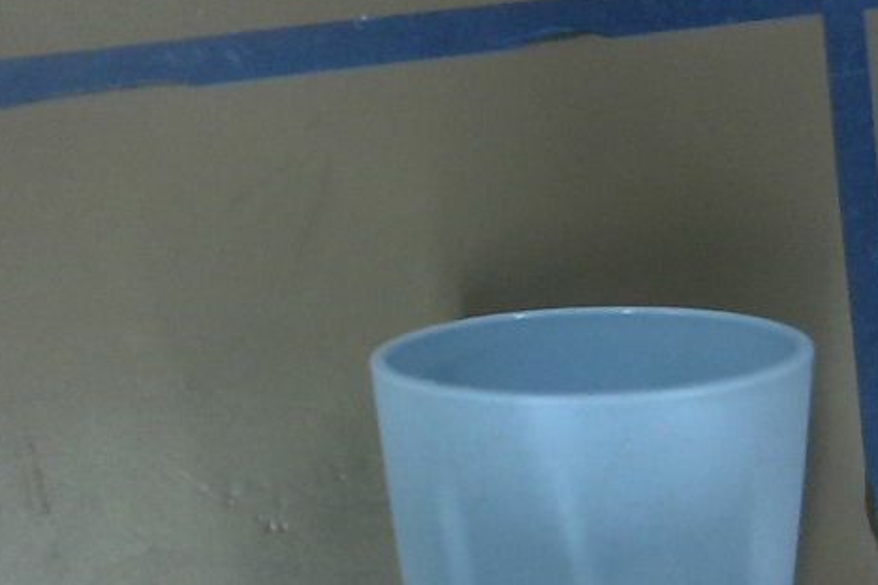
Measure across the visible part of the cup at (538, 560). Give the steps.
Physical span ≈ 7.1 cm
Opposite edges: (399, 560), (794, 560)
Span in the image = 794 - 399 = 395 px
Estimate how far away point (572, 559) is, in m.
0.134
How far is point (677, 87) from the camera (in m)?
0.195
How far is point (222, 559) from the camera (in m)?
0.198
